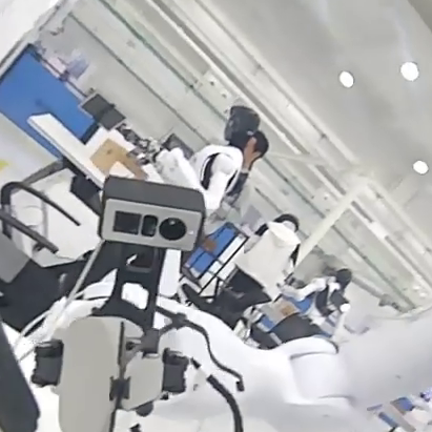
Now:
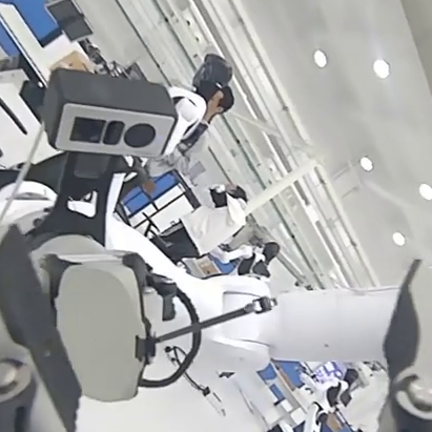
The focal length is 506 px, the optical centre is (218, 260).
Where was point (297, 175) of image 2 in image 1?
[352, 195]
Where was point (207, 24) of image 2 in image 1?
[230, 79]
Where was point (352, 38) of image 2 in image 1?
[371, 51]
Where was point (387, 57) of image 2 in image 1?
[412, 58]
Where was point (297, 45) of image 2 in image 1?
[320, 73]
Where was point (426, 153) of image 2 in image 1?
out of view
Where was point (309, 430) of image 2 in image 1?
out of view
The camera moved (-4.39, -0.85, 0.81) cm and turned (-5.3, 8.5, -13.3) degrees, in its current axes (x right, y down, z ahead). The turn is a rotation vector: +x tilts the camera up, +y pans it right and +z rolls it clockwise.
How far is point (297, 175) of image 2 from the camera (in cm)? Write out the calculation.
Same point in image 1: (352, 195)
Lens distortion: small
Without the rotation = (352, 195) rotated by (5.3, -8.5, 13.3) degrees = (292, 173)
Disparity in x = 292 - 297 = -5 px, too small to triangulate
Depth by eye ≈ 615.8 cm
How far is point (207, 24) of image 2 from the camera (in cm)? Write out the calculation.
Same point in image 1: (230, 79)
Lens distortion: small
Without the rotation = (230, 79) rotated by (5.3, -8.5, 13.3) degrees = (203, 23)
Disparity in x = 203 - 207 = -4 px, too small to triangulate
Depth by eye ≈ 561.0 cm
